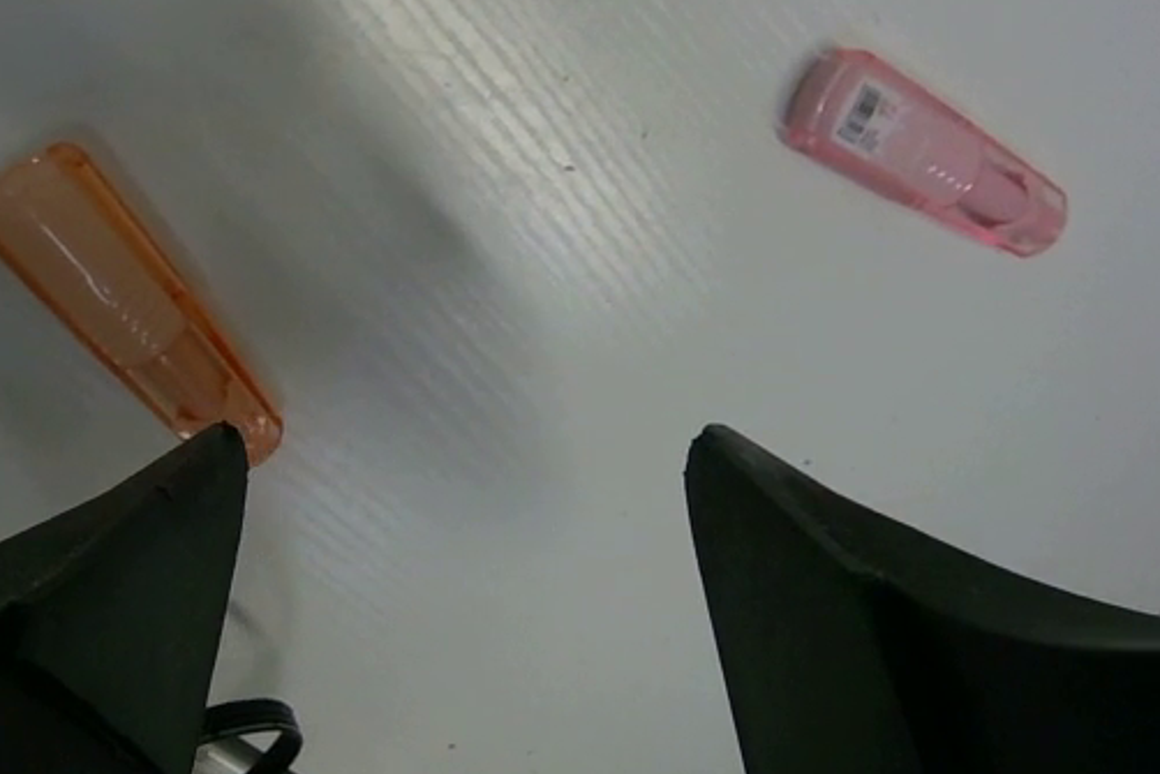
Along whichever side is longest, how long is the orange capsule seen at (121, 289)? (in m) 0.084 metres
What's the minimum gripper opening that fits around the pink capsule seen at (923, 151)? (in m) 0.026 metres
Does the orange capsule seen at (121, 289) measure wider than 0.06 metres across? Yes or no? no
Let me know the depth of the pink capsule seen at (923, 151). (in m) 0.222 metres
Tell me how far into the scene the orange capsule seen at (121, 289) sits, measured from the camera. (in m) 0.195 metres
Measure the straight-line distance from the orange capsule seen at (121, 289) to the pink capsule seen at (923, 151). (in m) 0.191 metres
